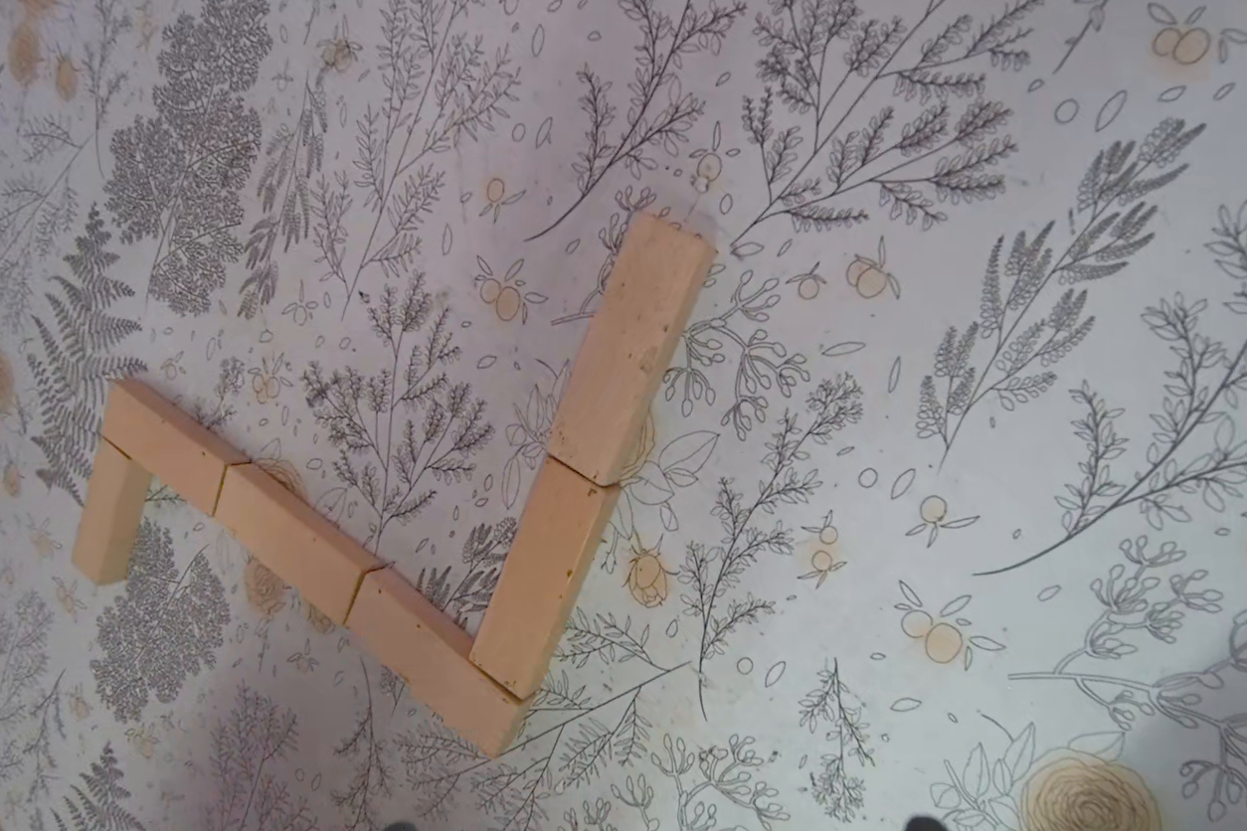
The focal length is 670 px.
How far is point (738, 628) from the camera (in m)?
0.253
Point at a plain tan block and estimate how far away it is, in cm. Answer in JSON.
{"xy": [665, 258], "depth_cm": 23.5}
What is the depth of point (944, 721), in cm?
23.0
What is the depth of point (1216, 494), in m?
0.197
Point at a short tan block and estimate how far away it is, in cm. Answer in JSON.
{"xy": [115, 490], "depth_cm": 35.4}
